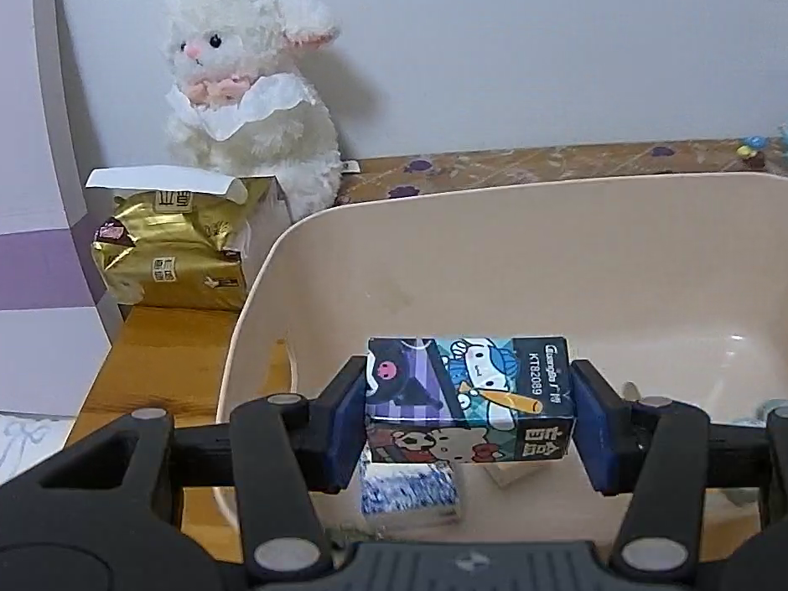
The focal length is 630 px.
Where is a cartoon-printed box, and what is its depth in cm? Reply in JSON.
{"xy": [445, 400], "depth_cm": 13.6}
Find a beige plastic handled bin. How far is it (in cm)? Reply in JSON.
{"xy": [687, 286], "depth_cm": 36.3}
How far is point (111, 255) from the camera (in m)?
0.418
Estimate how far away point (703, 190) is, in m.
0.335
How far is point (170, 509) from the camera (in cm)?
7.6
